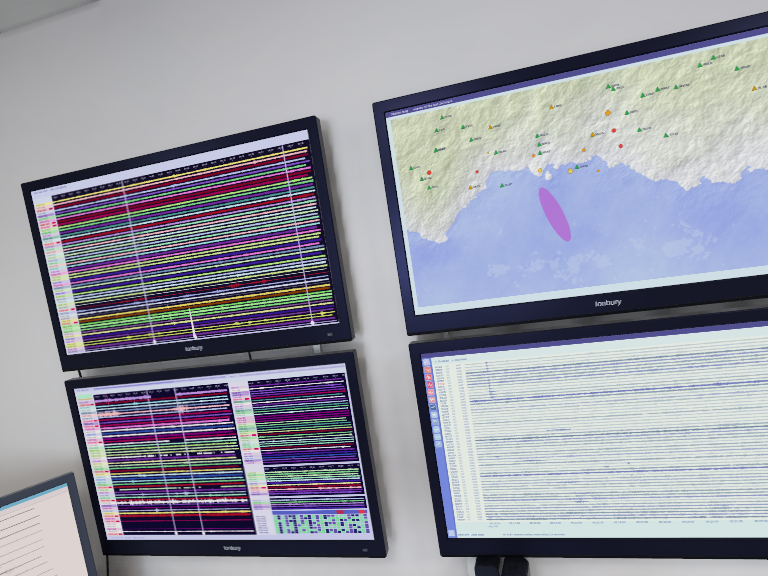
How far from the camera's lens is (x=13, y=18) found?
141.5 cm

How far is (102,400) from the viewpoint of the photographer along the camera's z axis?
1457mm

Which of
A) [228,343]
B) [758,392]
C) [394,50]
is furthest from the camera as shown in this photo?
[228,343]

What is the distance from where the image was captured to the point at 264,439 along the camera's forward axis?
1.35m

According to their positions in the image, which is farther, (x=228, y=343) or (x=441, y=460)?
(x=228, y=343)

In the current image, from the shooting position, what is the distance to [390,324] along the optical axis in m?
1.32

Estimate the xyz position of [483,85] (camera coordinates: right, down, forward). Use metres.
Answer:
(0.238, -0.485, 1.091)

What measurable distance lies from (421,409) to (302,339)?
1.246 feet

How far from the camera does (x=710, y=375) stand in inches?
41.96

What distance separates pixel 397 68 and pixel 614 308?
2.733ft

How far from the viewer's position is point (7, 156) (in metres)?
1.54

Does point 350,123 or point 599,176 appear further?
point 350,123

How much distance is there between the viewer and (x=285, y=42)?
4.212ft

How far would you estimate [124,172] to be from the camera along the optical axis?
1338 millimetres

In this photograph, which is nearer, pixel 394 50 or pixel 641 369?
pixel 641 369

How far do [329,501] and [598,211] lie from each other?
1.07 metres

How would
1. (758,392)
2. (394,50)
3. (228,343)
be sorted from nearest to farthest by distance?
(758,392), (394,50), (228,343)

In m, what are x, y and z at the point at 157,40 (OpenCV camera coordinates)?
(-0.680, -0.743, 1.367)

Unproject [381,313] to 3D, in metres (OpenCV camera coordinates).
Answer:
(-0.007, 0.074, 1.320)

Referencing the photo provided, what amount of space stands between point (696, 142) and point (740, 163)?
0.334ft

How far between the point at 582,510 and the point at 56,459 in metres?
1.77

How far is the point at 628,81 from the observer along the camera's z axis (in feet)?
3.37

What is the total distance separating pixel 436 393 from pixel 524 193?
1.837 ft
